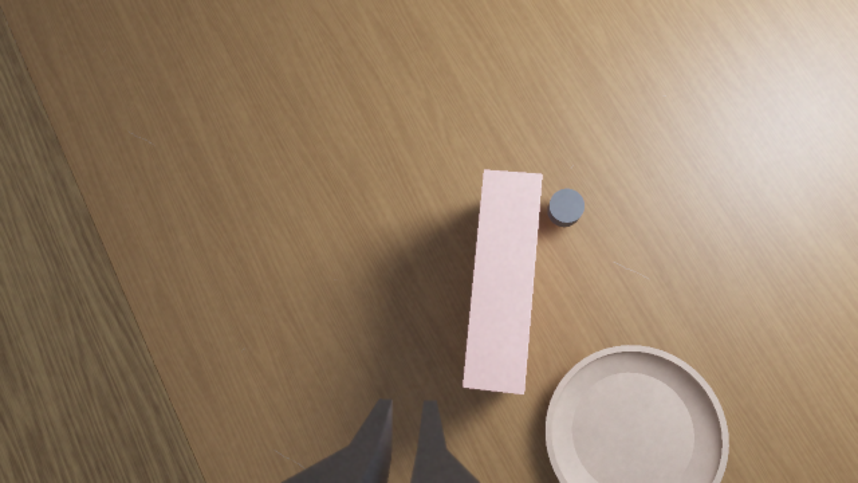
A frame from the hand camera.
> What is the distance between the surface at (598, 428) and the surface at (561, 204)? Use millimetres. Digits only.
178
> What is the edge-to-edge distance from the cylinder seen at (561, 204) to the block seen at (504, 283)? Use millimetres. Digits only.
11
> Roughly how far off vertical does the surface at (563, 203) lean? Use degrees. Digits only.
90
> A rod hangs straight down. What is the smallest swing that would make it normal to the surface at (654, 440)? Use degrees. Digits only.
0
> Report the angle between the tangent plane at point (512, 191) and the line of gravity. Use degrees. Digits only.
90
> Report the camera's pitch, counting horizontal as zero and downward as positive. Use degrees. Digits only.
79
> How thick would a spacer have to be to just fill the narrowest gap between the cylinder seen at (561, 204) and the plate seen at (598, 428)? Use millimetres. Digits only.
102
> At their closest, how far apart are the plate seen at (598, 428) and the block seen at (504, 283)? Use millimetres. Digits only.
26
